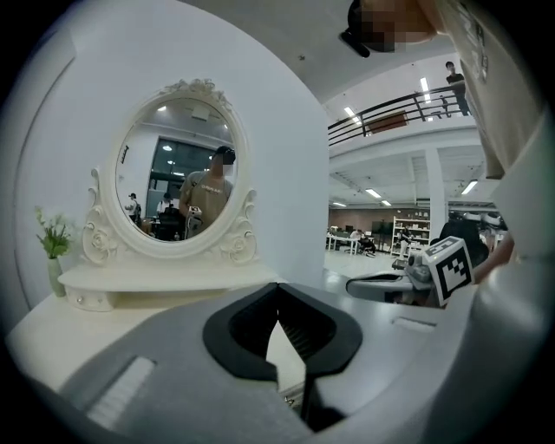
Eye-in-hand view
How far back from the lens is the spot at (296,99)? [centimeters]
71.5
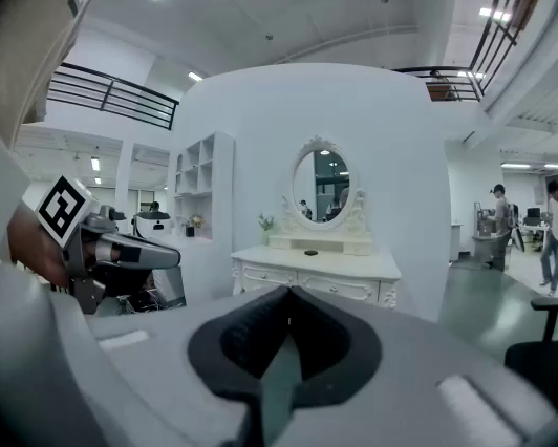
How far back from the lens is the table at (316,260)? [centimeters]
89.8
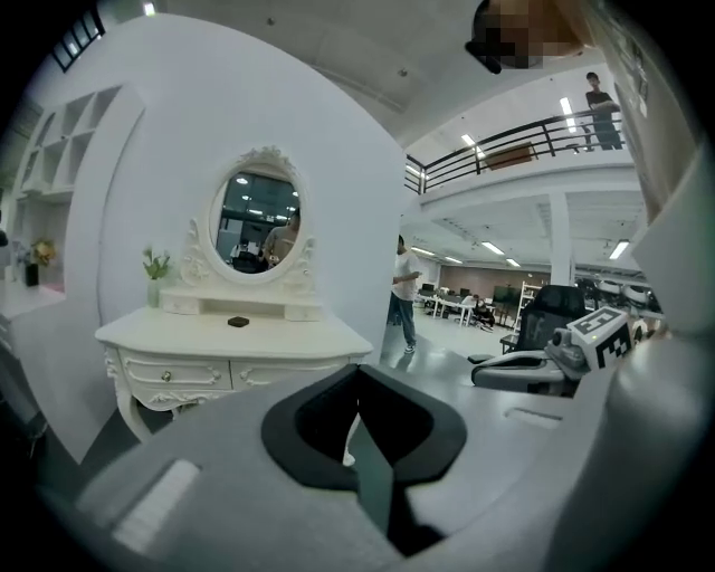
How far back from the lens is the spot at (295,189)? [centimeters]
81.3
